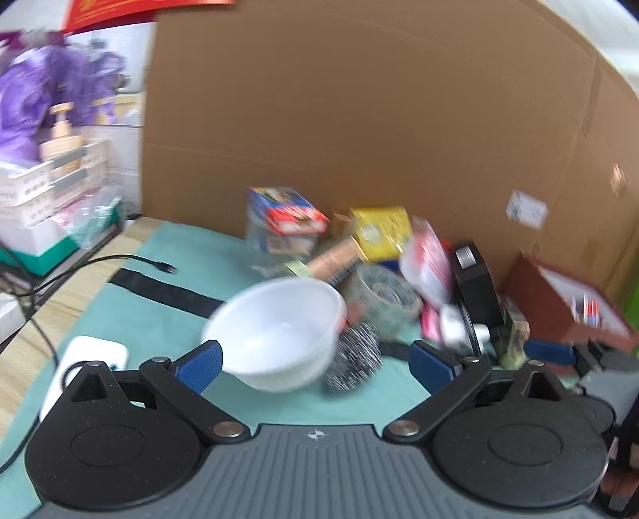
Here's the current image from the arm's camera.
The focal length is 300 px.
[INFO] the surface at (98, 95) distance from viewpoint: 38 cm
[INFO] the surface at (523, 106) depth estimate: 30 cm
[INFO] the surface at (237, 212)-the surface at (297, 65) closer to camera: the surface at (297, 65)
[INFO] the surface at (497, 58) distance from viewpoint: 27 cm
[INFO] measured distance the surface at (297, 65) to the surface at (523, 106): 32 cm
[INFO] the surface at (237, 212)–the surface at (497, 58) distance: 45 cm
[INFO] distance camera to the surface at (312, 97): 33 cm
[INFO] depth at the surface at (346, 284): 34 cm
